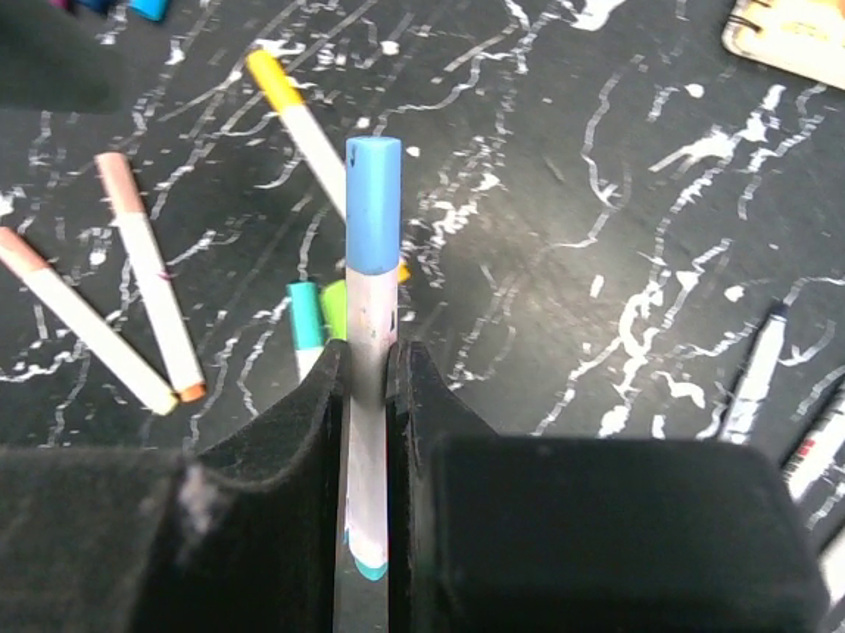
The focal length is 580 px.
The move from the light-blue cap at (371,162) to the green cap at (329,290) in camera left/right, up/down and forward/back is 2.8 cm left, 2.9 cm down and 13.6 cm forward.
If the spiral notebook were picked up and set down at the light-blue cap at (371,162), it would have traveled across the image to the left.
The answer for where the spiral notebook is vertically in the image relative to the light-blue cap at (371,162) is up.
Pushing the light-blue cap at (371,162) to the spiral notebook moves it, in depth from the camera, farther
